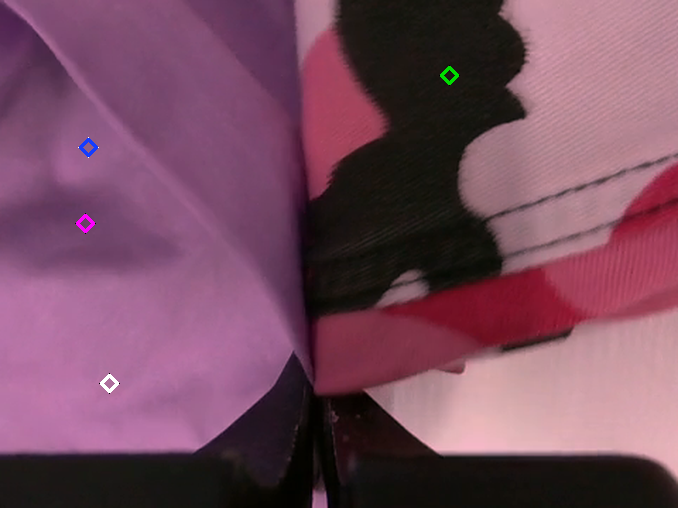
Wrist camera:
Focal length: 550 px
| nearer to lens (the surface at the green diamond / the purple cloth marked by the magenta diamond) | the surface at the green diamond |
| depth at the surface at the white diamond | 16.6 cm |
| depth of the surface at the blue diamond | 14.5 cm |
